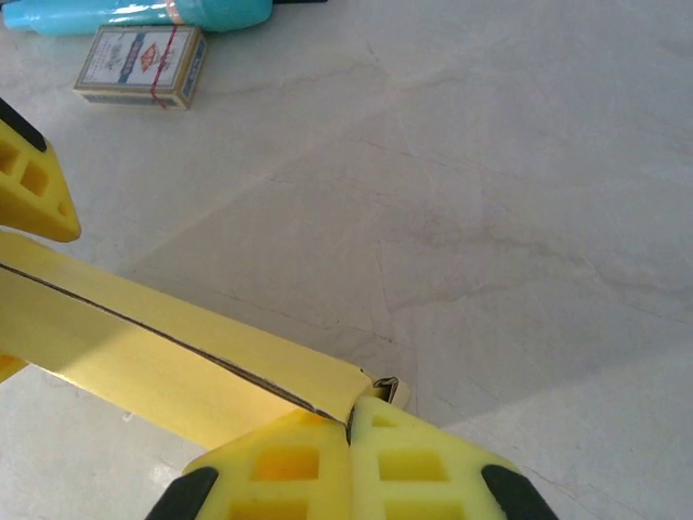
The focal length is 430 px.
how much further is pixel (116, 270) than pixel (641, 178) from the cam The range offset of pixel (116, 270) beyond pixel (641, 178) is 4.5 cm.
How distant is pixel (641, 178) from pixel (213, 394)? The 3D distance between pixel (213, 394) and pixel (641, 178) comes to 25.2 cm.
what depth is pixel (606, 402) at The distance from the camera to pixel (606, 402) is 20.6 cm.
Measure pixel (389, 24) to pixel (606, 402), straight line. Taking depth into account, pixel (389, 24) and pixel (606, 402) are 27.3 cm apart.
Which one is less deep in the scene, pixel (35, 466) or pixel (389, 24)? Between pixel (389, 24) and pixel (35, 466), the nearer to the camera turns out to be pixel (35, 466).
